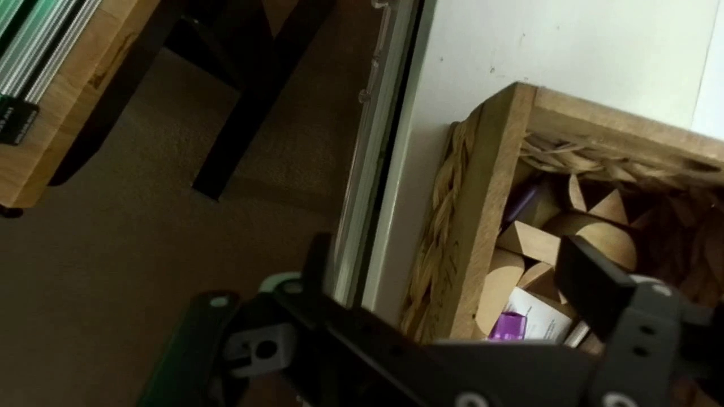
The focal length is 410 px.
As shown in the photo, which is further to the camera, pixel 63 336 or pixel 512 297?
pixel 63 336

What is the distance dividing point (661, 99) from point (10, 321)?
1.448m

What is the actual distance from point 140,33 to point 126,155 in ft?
2.804

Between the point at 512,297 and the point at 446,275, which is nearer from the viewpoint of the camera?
the point at 446,275

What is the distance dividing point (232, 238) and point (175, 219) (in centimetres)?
16.1

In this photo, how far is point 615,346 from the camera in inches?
3.38

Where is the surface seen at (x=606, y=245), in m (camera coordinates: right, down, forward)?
(0.176, 0.030, 0.303)

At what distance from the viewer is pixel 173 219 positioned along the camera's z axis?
3.716ft

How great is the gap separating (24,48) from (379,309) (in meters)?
0.336

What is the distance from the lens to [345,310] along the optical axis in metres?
0.098

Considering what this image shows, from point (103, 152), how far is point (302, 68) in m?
0.576

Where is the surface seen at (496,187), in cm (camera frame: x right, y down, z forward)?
(6.4, -0.8, 20.1)

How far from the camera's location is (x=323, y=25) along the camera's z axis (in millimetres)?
1161

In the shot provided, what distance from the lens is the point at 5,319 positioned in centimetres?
108.9

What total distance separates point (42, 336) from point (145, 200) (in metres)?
0.449

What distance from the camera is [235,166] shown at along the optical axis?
1.076 meters

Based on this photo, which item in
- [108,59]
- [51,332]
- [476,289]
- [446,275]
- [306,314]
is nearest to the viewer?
[306,314]

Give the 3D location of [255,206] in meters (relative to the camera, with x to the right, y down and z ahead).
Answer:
(-0.307, 0.004, 1.158)

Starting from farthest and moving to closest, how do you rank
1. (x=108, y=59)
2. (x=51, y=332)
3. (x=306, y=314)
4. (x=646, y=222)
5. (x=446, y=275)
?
(x=51, y=332)
(x=108, y=59)
(x=646, y=222)
(x=446, y=275)
(x=306, y=314)

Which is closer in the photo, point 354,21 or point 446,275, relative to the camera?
point 446,275

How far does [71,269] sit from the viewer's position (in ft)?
3.624

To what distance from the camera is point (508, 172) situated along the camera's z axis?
0.201 metres

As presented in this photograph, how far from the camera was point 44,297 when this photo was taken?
3.608 feet
